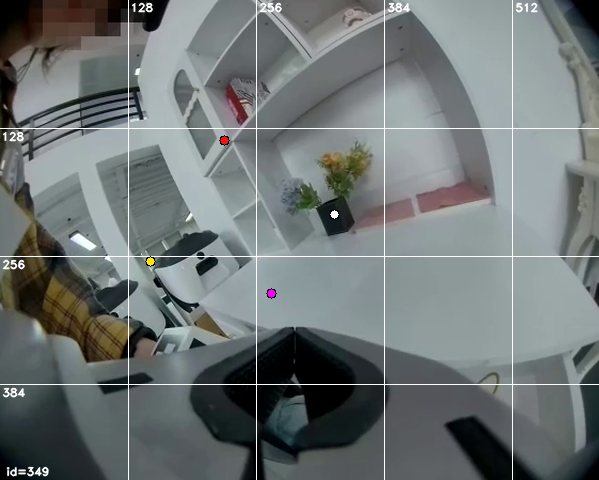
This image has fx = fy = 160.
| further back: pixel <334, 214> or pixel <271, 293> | pixel <334, 214> |
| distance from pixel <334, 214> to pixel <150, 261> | 560.6 centimetres |
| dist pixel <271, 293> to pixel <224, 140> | 58.1 centimetres |
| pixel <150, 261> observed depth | 373.1 centimetres |
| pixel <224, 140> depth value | 53.4 centimetres |
